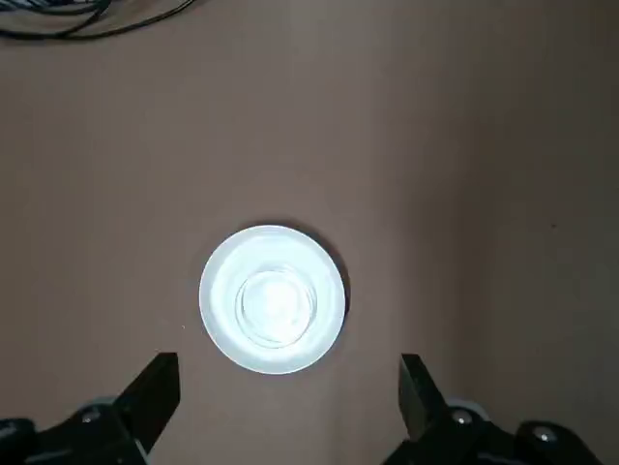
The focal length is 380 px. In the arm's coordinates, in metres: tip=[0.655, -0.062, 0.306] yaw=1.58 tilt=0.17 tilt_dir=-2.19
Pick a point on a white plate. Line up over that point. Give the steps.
White plate: pixel (272, 286)
Spot straight below the gripper: (344, 272)
Offset right in the picture ≈ -0.090 m
Offset up in the picture ≈ -0.018 m
Picture right, in the arm's axes = (cos(yaw), sin(yaw)) = (cos(1.58), sin(1.58)) = (-0.009, 1.000)
Picture up, in the arm's axes = (-sin(yaw), cos(yaw)) = (-1.000, -0.009)
Move = offset right × picture right + offset up × picture up = -0.090 × (-0.009, 1.000) + (-0.018) × (-1.000, -0.009) = (0.019, -0.090) m
Target = tip + move = (0.655, -0.062) + (0.019, -0.090) = (0.674, -0.152) m
Length of the move = √(0.019² + (-0.090)²) = 0.092 m
Already lined up (within 0.02 m)? 0.092 ≥ 0.02, so no
